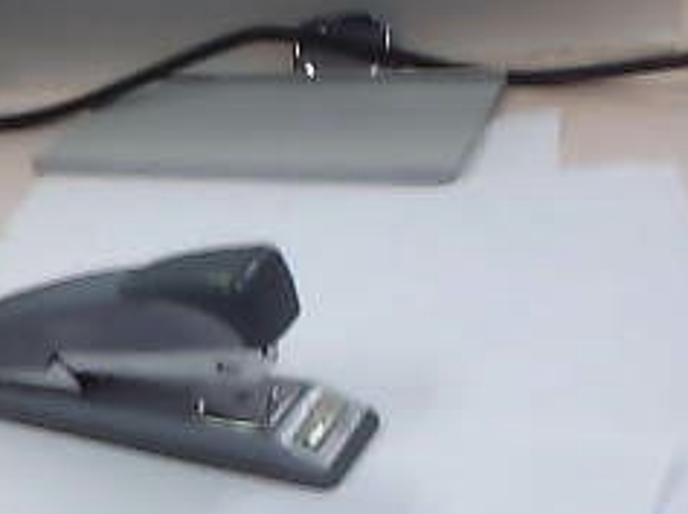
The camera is 22.3 cm above the table.
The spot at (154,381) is 1.8 cm above the table.
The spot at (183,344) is 3.6 cm above the table.
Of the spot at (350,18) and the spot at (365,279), the spot at (350,18) is higher.
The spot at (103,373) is 1.8 cm above the table.
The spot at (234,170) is 0.0 cm above the table.
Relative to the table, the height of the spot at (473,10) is 2.1 cm.
